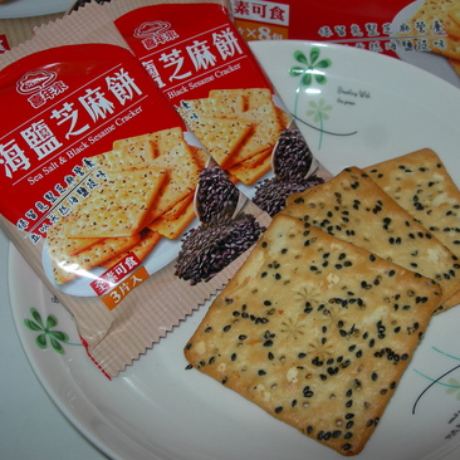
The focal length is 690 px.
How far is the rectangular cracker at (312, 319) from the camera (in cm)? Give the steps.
Edge pixels: (227, 282), (402, 376)
True size ≈ 7.4 cm
Apparent size = sqrt((402 - 227)^2 + (376 - 282)^2) = 199 px
Depth = focal length * true size / apparent size = 690 * 7.4 / 199 = 25.7 cm
